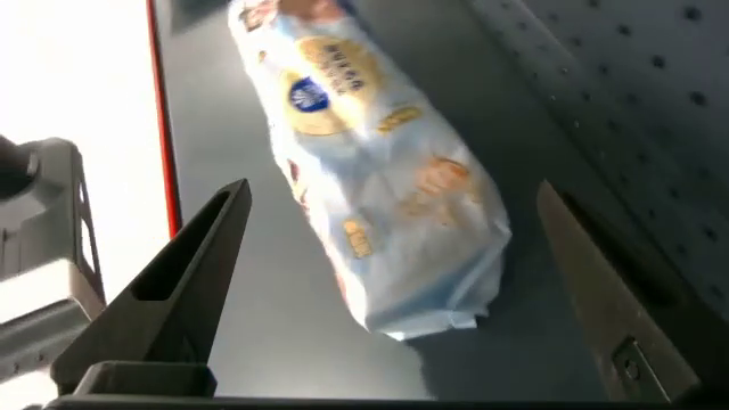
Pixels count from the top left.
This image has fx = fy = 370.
Judging by eye, the spot at pixel <362, 288> is 5.3in from the camera.
Looking through the camera, the spot at pixel <173, 198> is about 11.6in away.
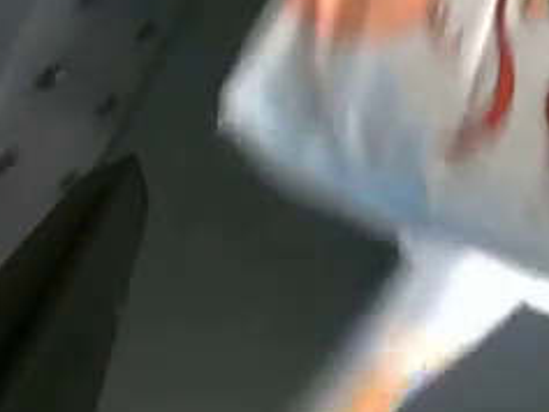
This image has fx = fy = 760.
Judging by eye, the spot at pixel <353, 262> is 7.7in from the camera.
Looking through the camera, the spot at pixel <188, 396> is about 8.1in away.
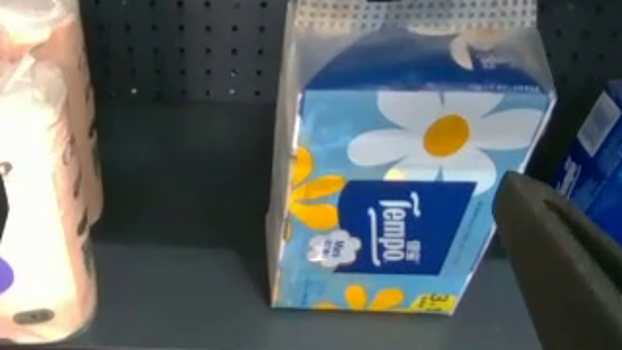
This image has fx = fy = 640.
Judging by eye, the spot at pixel <224, 240> is 19.9in from the camera.
Looking through the camera, the spot at pixel <35, 216> is about 13.6in away.
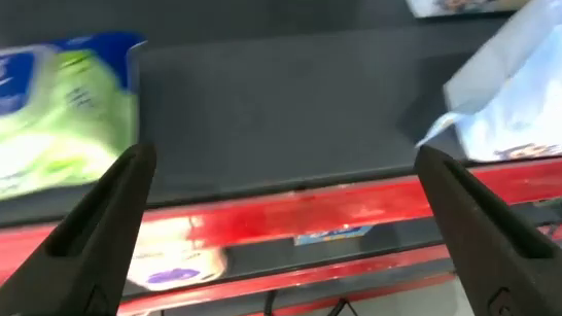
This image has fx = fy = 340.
Judging by eye, the spot at pixel <521, 155> is 9.8in from the camera.
Looking through the camera, the spot at pixel <402, 133> is about 10.4in away.
